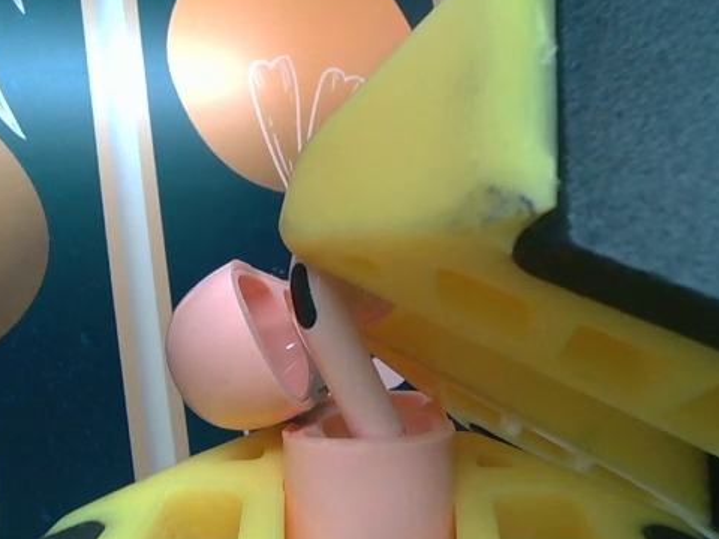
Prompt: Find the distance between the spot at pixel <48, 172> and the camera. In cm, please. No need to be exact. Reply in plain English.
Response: 45 cm or so.

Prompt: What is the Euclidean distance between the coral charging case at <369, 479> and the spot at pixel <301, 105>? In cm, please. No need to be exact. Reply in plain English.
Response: Roughly 52 cm.

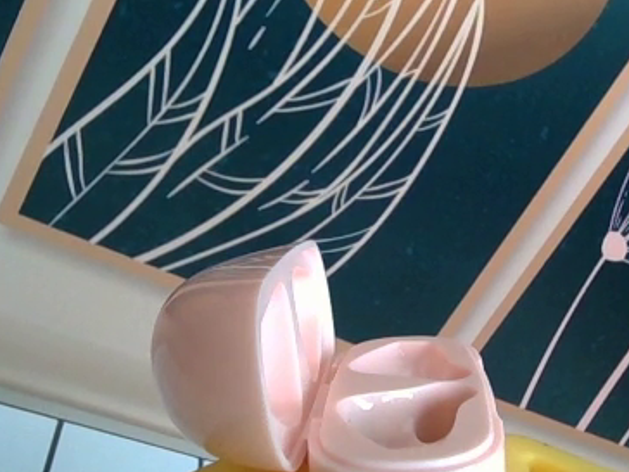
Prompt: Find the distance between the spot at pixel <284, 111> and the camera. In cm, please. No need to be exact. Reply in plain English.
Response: 44 cm or so.

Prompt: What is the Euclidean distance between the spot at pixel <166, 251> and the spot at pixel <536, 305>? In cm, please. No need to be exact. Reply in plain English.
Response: Roughly 29 cm.

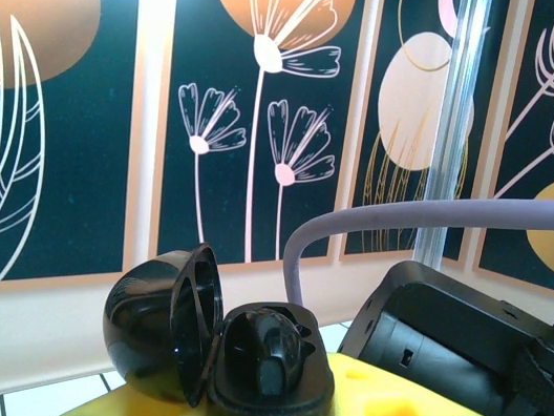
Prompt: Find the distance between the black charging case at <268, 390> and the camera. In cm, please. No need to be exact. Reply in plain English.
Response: 6 cm or so.

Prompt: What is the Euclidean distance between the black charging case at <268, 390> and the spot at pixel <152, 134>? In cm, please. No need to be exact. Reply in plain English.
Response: Roughly 48 cm.

